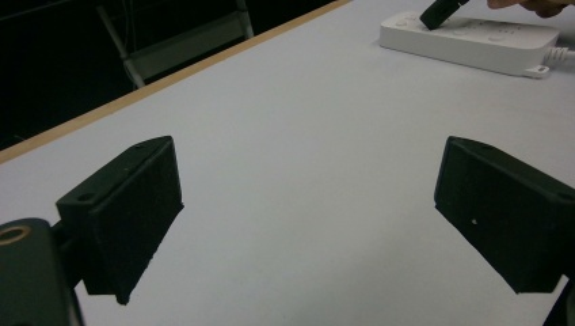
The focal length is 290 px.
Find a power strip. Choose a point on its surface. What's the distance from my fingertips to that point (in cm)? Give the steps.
Where the fingertips would meet: pixel (314, 179), depth ≈ 11.2 cm
Power strip: pixel (499, 46), depth ≈ 31.5 cm
Forward = object depth - fingertip depth = 31.5 - 11.2 = 20.3 cm
Right of the fingertips ≈ 22.1 cm
Down from the fingertips ≈ -13.1 cm
Distance = √(forward² + right² + down²) = √(20.3² + 22.1² + (-13.1)²) = 32.7 cm
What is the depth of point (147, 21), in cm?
154.6
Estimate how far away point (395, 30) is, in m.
0.403
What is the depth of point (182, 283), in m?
0.204
